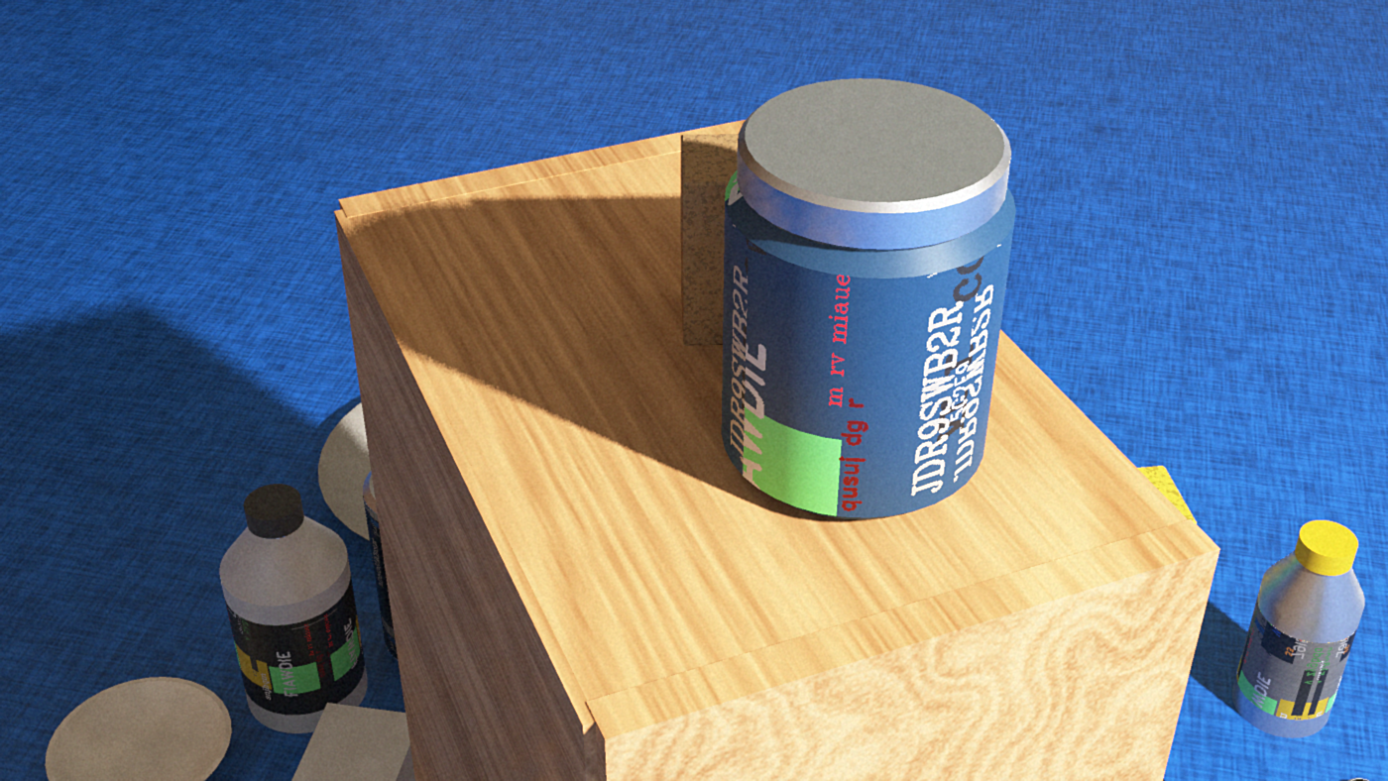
The distance from the camera to the bottle at (x=291, y=613) is 915 mm.
The image puts the jar at (x=864, y=294) at a depth of 455 mm.
Going straight from the jar at (x=864, y=294) to the surface at (x=716, y=189) covers 105 mm.
The direct distance between the surface at (x=10, y=399) and the bottle at (x=291, y=613) works out to 423 mm.
